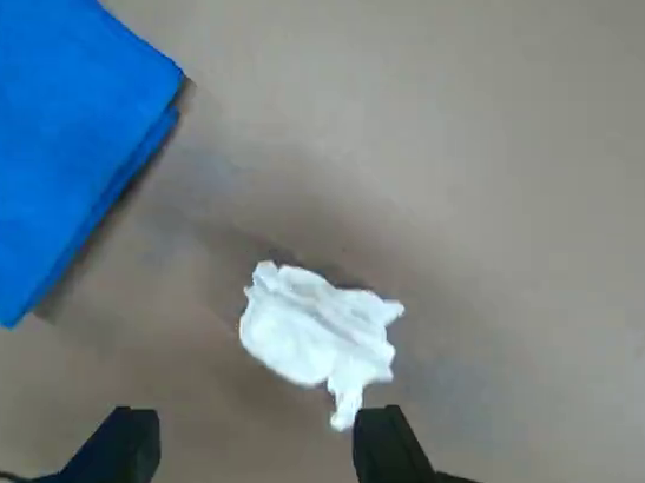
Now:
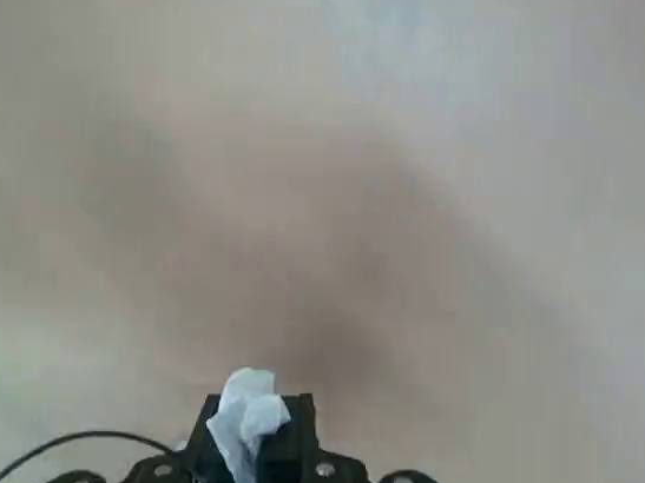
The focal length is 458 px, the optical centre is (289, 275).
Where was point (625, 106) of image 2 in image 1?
out of view
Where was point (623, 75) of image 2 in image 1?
out of view
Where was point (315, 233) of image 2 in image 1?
out of view
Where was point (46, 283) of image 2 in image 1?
out of view
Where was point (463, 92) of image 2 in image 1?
out of view
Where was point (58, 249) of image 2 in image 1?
out of view
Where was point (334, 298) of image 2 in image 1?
out of view
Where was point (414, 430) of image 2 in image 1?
out of view
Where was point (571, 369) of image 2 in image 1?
out of view
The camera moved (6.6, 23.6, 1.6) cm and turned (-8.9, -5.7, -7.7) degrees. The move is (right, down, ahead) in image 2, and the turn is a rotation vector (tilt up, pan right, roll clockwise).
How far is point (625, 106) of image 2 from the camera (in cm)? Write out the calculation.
Same point in image 1: out of view, so can't triangulate
Depth ~ 27.0 cm
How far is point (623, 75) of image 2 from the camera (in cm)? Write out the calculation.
Same point in image 1: out of view, so can't triangulate
Depth ~ 26.5 cm
